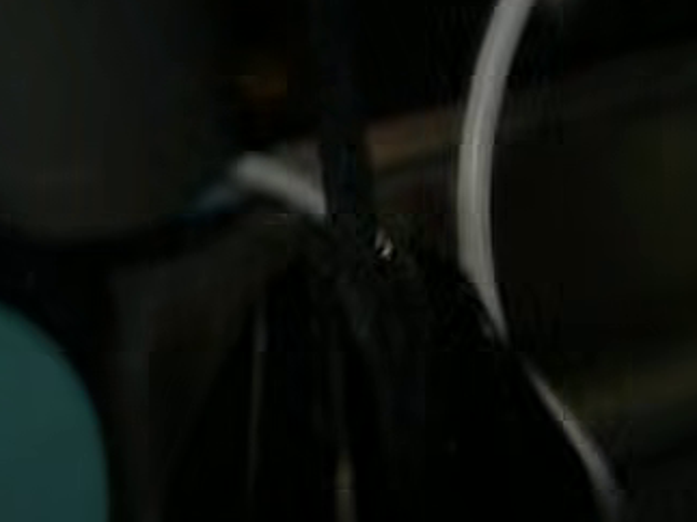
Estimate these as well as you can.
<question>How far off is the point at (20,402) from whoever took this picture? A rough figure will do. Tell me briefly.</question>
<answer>It's 23 cm away.</answer>
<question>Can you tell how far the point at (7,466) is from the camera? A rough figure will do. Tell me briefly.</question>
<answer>22 cm from the camera.</answer>
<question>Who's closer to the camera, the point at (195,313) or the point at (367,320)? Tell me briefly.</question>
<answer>The point at (367,320) is closest.</answer>
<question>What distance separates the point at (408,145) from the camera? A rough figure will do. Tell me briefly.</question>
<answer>37 cm from the camera.</answer>
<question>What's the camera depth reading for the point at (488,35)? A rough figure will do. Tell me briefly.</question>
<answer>Maybe 29 cm.</answer>
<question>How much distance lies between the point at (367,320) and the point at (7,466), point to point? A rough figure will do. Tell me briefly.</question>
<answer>Roughly 17 cm.</answer>
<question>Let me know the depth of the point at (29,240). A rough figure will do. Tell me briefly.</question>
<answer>Approximately 31 cm.</answer>
